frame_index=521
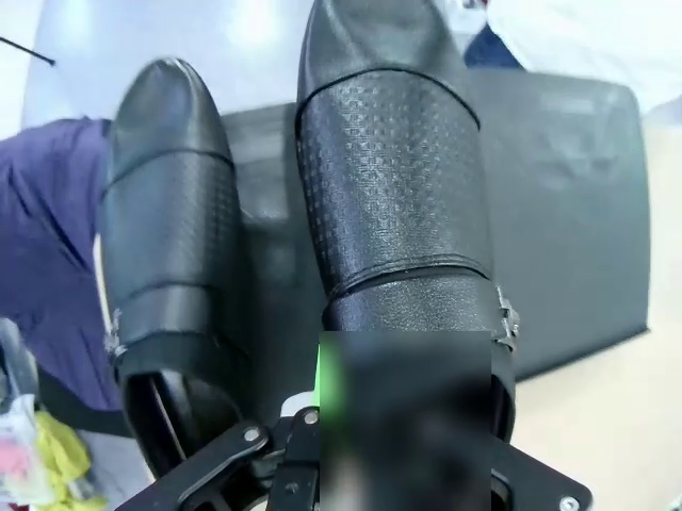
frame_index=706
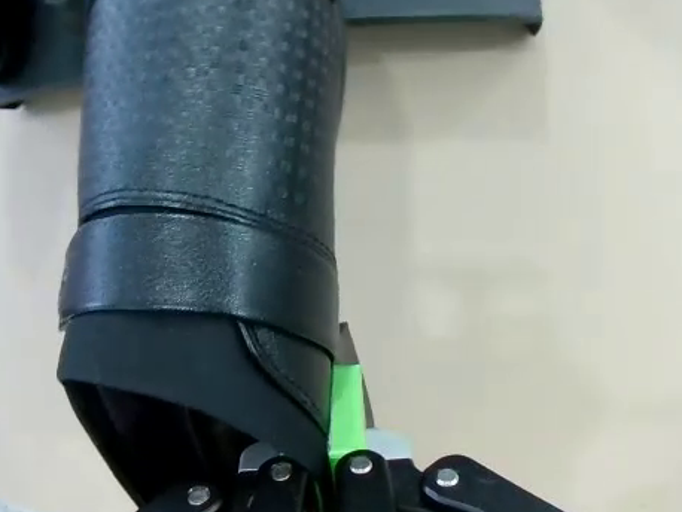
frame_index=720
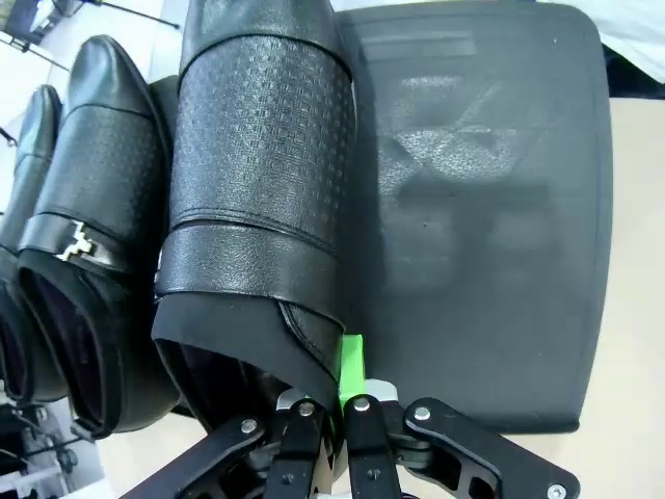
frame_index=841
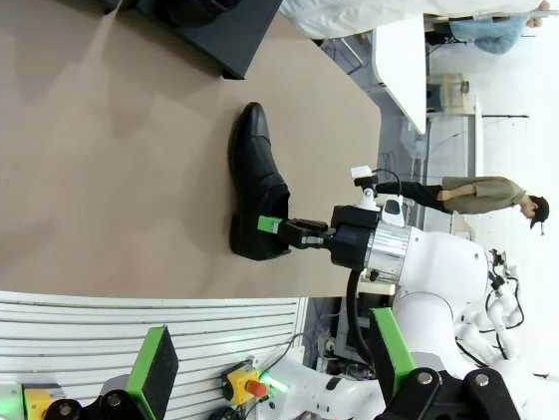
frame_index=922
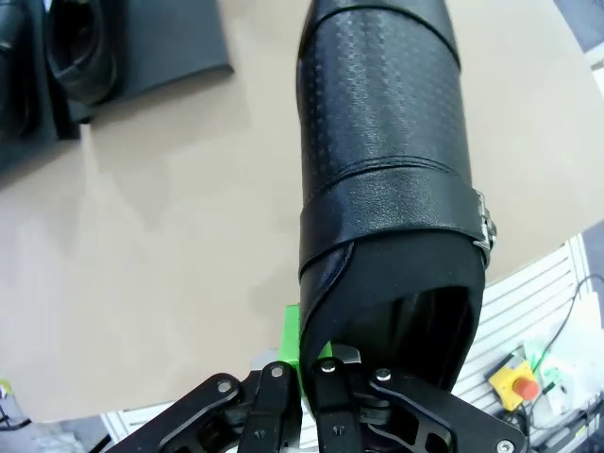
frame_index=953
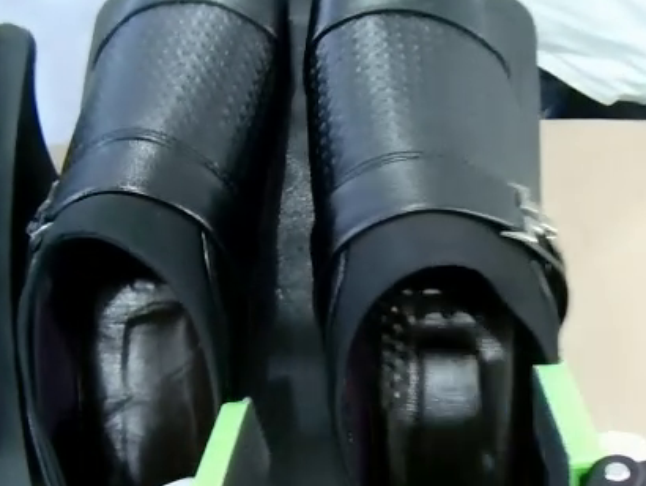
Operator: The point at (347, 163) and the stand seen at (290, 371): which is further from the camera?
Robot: the stand seen at (290, 371)
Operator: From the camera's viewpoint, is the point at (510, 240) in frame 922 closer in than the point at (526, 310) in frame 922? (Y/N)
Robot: Y
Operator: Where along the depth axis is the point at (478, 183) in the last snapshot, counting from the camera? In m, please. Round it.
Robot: 0.14 m
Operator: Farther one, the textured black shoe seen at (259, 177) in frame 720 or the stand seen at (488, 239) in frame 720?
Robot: the stand
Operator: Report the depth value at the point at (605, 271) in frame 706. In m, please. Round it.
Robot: 0.34 m
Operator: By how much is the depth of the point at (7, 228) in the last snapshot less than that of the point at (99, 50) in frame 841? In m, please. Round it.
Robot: 0.17 m
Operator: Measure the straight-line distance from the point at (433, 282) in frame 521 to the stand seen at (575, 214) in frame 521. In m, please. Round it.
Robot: 0.24 m
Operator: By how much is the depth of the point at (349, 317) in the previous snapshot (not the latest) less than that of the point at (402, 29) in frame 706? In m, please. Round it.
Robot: 0.29 m
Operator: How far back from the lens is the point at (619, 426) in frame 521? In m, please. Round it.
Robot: 0.37 m
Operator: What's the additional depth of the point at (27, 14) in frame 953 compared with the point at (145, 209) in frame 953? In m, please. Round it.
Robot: 1.29 m
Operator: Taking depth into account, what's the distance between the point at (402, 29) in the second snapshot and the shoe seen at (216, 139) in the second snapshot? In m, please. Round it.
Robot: 0.32 m
